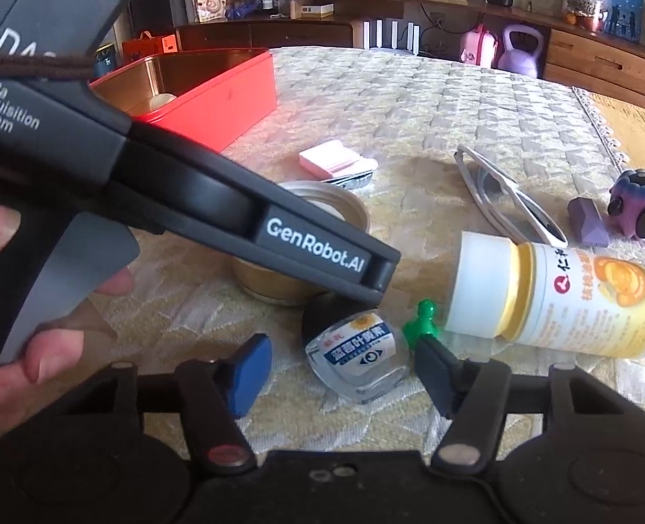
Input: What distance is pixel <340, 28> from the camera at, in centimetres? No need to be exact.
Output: about 151 cm
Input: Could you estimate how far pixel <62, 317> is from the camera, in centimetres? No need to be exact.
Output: about 11 cm
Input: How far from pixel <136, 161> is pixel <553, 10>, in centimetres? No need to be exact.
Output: about 190 cm
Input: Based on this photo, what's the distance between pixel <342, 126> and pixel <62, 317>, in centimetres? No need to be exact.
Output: about 28 cm
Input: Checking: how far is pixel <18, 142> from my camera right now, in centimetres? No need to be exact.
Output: about 6 cm
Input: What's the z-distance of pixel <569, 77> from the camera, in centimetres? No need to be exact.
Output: about 114 cm
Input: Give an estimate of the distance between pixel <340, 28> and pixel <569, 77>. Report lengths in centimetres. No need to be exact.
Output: about 99 cm
